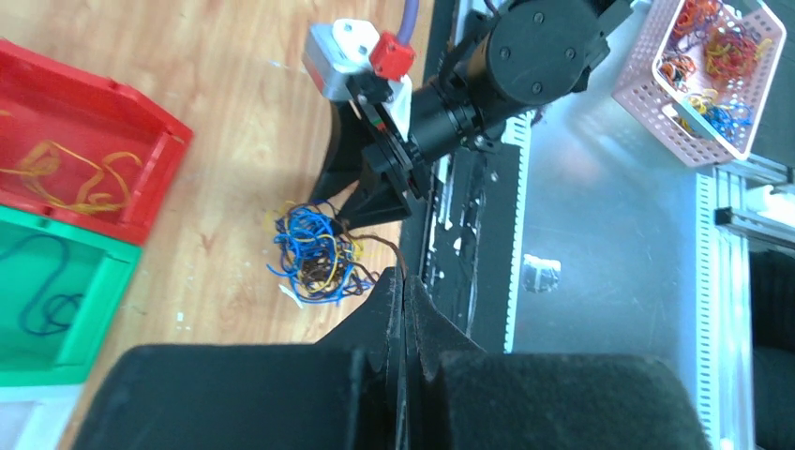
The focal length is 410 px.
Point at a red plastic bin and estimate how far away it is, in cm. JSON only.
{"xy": [67, 107], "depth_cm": 37.9}
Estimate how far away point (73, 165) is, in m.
0.374
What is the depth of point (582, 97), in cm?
61.3
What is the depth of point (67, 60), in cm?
39.0
